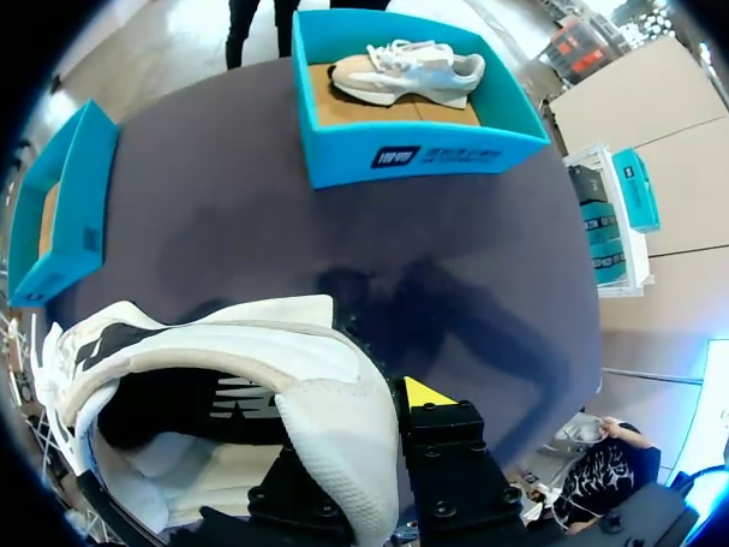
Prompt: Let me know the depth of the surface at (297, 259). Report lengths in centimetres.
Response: Maybe 33.5 centimetres.

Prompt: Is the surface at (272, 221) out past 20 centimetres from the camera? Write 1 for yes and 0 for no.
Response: 1

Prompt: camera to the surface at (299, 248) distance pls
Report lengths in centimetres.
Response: Approximately 33.7 centimetres.

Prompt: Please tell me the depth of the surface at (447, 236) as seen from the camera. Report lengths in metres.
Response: The depth is 0.384 metres.

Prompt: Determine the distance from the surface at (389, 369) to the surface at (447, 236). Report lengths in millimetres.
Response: I get 224 millimetres.

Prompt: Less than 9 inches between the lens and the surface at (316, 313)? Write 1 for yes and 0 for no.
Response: 1

